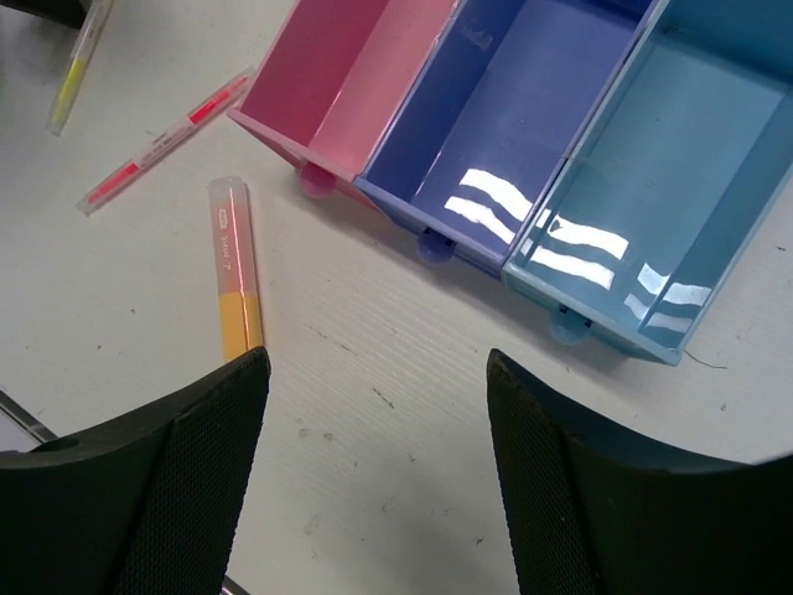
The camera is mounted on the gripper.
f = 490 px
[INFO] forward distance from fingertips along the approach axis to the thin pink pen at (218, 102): 21.7 cm.
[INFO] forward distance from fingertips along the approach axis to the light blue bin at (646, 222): 11.0 cm.
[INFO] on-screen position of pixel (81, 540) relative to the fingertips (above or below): Below.
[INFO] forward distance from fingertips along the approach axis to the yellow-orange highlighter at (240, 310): 9.5 cm.
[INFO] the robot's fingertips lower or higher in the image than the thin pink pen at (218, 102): Lower.
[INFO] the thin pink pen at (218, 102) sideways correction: Left: 11.1 cm.
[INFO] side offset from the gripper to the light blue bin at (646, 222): Right: 13.5 cm.
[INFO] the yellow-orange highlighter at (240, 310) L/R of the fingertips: Left.
